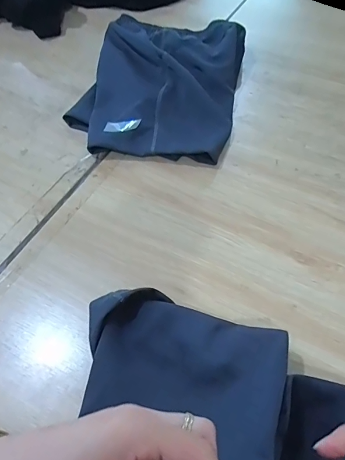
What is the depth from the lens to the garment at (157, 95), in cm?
62.5
